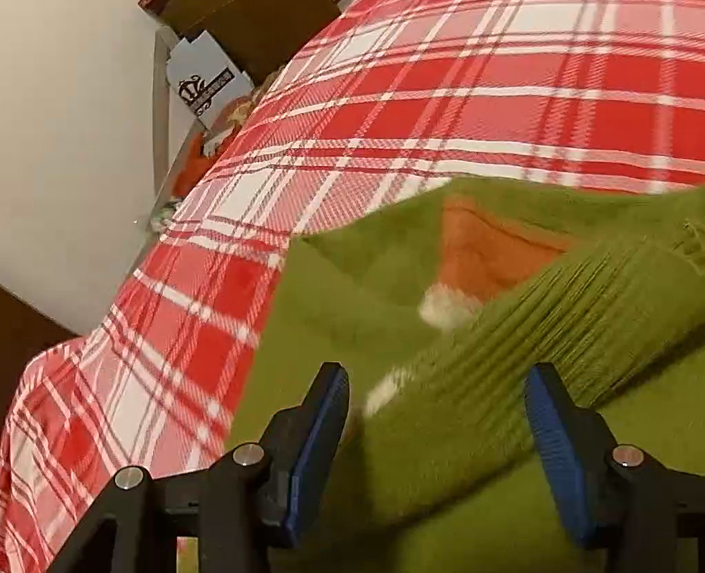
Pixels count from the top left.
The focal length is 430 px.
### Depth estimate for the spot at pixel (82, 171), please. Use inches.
53.1

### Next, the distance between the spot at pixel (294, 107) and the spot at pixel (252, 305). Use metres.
0.176

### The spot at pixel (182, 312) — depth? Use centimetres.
23.8

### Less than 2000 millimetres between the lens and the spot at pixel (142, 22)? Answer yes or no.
Yes.

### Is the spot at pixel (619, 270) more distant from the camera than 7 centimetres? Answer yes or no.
Yes.

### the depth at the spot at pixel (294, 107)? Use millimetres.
306

